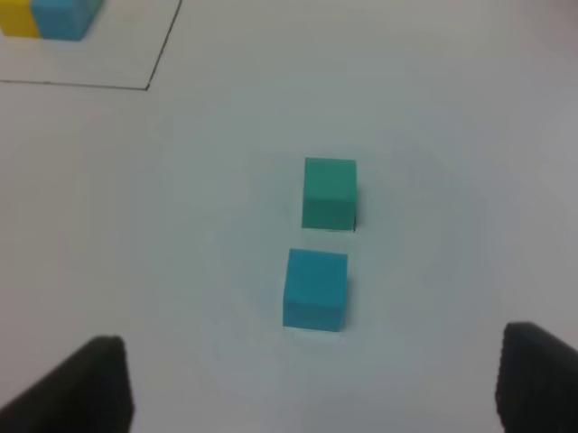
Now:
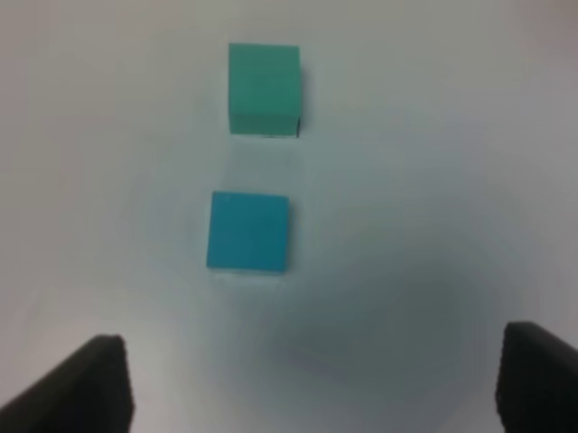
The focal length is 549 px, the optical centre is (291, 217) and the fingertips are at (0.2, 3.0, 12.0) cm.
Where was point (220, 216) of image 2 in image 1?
[295, 266]
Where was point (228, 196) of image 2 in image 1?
[302, 252]
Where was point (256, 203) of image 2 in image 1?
[323, 258]
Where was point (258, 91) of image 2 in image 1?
[325, 187]
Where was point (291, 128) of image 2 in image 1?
[349, 222]
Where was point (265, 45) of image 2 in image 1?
[330, 160]
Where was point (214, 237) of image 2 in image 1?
[290, 280]
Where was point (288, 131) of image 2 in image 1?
[347, 225]
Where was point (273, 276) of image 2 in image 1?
[335, 331]
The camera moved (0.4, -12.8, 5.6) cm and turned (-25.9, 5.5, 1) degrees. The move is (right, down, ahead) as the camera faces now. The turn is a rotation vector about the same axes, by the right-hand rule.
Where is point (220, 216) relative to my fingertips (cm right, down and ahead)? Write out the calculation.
In image 1: (295, 266)
Lens distortion: small
Without the rotation = (295, 266) rotated by (25.9, -5.5, -1) degrees = (238, 8)
Shift in y = 8 - 216 = -208 px
Pixels from centre = 8 - 217 = -209 px
Depth = (focal length * move down - pixels from centre * move ahead) / shift = (549 * (-12.8) - (-209) * 5.6) / (-208) = (-7027.2 - (-1170.4)) / (-208) = -5856.8 / (-208) = 28.2 cm
Right of the camera = (x - centre x) * depth / focal length = (220 - 291) * 28.2 / 549 = -3.6 cm
Down from the camera = (y - centre y) * depth / focal length = (216 - 217) * 28.2 / 549 = -0.1 cm
From the fingertips = (right, down, depth) - fingertips = (-3.6, -0.1, 28.2) - (0.2, 3.0, 12.0) = (-3.8, -3.1, 16.2) cm
Between the fingers? no
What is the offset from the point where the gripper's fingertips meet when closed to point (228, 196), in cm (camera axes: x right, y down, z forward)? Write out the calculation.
In image 1: (302, 252)
Lens distortion: small
Without the rotation = (302, 252) rotated by (25.9, -5.5, -1) degrees = (245, -8)
Shift in y = -8 - 196 = -204 px
Pixels from centre = -8 - 217 = -225 px
Depth = (focal length * move down - pixels from centre * move ahead) / shift = (549 * (-12.8) - (-225) * 5.6) / (-204) = (-7027.2 - (-1260)) / (-204) = -5767.2 / (-204) = 28.3 cm
Right of the camera = (x - centre x) * depth / focal length = (228 - 291) * 28.3 / 549 = -3.2 cm
Down from the camera = (y - centre y) * depth / focal length = (196 - 217) * 28.3 / 549 = -1.1 cm
From the fingertips = (right, down, depth) - fingertips = (-3.2, -1.1, 28.3) - (0.2, 3.0, 12.0) = (-3.4, -4.1, 16.3) cm
Between the fingers? no
